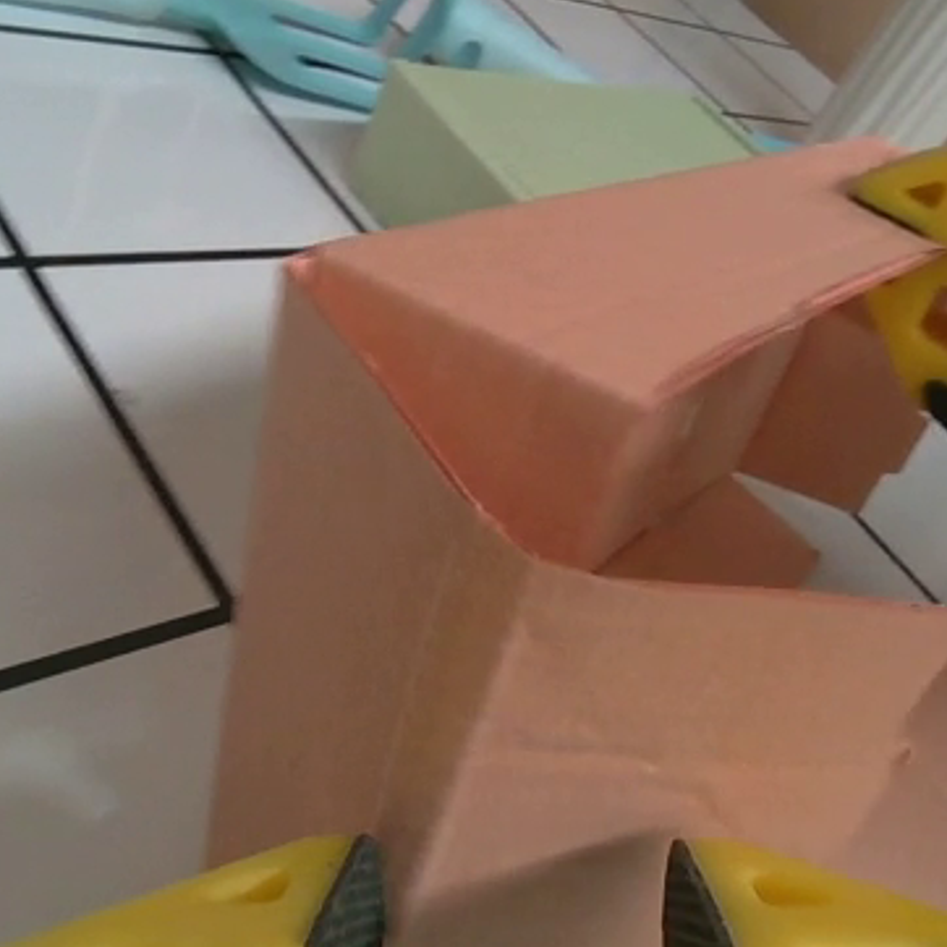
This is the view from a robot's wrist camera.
Where is the pale green small box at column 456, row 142 vertically relative to where my hand is pointing, in the wrist camera image (centimetres)?
Answer:
Go 3.7 centimetres up.
So is the pale green small box left of the fingers, or right of them?
Answer:
From what I can see, left.
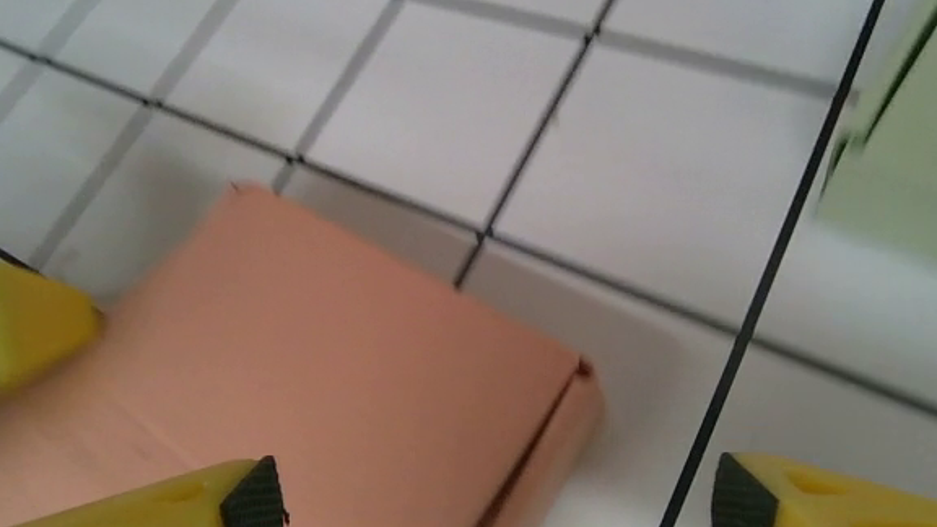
So is the box at column 425, row 425 left of the fingers, or right of them?
Answer:
From what I can see, left.
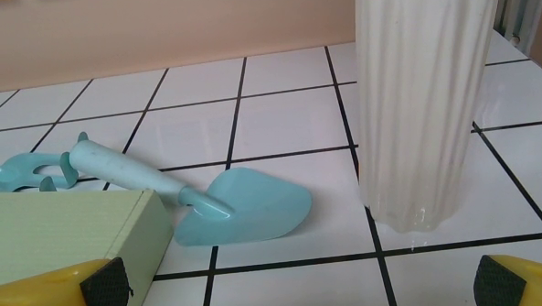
So is the pale green block left of the fingers, or right of them?
Answer:
From what I can see, left.
